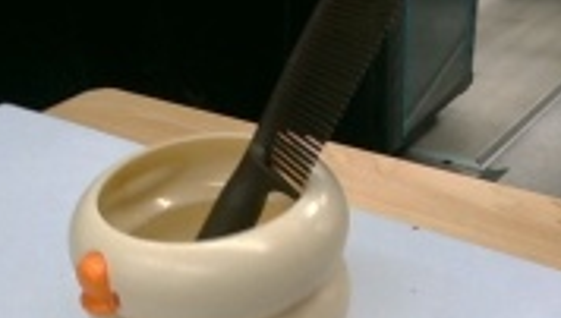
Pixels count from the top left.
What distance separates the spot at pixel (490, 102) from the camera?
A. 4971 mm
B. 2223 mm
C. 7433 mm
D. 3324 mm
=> B.
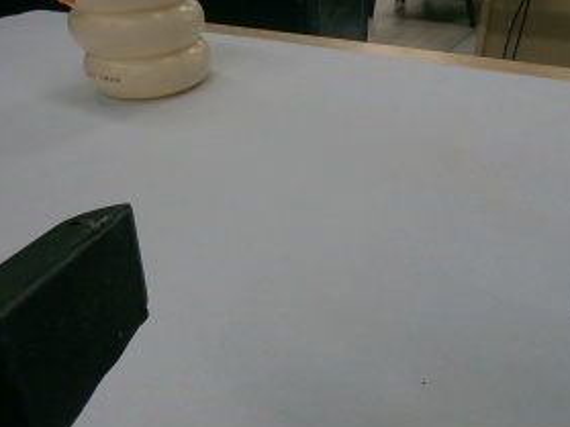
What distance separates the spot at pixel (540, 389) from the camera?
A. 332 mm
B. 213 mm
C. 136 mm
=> C.
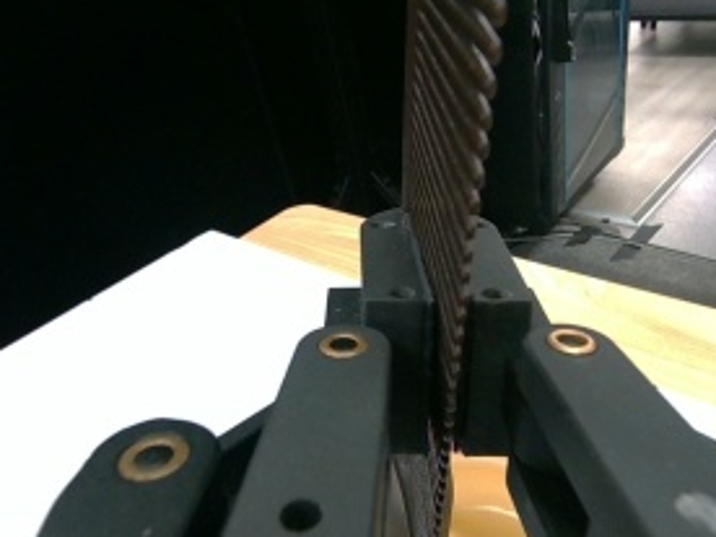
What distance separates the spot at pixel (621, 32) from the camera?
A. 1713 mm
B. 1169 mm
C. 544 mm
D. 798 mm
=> A.
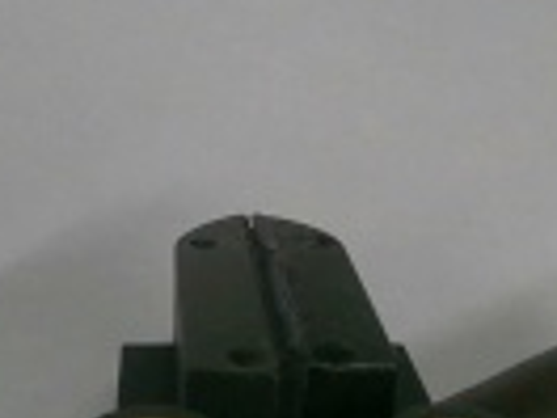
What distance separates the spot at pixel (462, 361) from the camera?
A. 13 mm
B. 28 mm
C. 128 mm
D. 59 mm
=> C.
